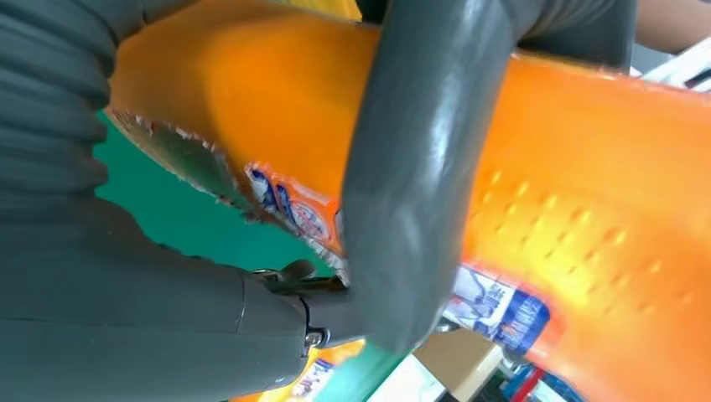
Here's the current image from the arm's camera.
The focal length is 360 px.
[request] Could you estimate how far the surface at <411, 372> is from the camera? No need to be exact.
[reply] It's roughly 72 cm from the lens.
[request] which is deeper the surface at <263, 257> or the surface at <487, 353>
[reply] That would be the surface at <487, 353>.
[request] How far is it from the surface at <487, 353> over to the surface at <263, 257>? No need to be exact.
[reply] Close to 52 cm.
